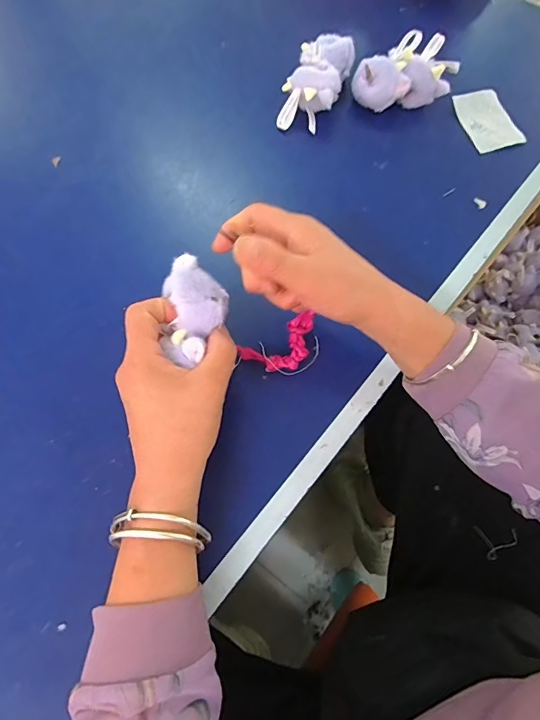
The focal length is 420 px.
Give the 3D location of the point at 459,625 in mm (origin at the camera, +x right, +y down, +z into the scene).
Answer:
(167, 235, 370)

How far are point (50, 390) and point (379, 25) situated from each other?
61.9 cm

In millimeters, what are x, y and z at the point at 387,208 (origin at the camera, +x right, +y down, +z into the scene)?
(128, -166, 457)

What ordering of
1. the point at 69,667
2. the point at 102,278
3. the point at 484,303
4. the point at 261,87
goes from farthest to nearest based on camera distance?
the point at 484,303 → the point at 261,87 → the point at 102,278 → the point at 69,667

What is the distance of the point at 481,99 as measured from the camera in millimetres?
509

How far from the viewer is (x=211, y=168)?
0.473 meters

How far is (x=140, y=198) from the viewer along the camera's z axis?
0.453 metres

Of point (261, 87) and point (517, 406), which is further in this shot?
point (261, 87)

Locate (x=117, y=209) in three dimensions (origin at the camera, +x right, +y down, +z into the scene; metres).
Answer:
(-0.163, -0.161, 0.446)

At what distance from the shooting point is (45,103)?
498 millimetres

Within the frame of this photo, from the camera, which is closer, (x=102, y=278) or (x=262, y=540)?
(x=262, y=540)

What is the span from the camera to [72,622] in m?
0.308

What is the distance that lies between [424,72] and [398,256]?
0.220 metres

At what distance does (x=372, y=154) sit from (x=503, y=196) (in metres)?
0.150

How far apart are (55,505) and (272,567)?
586 millimetres

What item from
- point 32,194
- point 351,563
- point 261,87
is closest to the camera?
point 32,194

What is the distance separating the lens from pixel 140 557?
26.7cm

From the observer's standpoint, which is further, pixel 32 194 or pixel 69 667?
pixel 32 194

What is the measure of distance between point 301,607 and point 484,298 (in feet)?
2.557

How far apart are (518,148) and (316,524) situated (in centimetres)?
70.5

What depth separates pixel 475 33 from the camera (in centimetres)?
56.7

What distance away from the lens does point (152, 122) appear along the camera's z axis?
1.611ft

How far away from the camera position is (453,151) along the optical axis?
1.585 feet
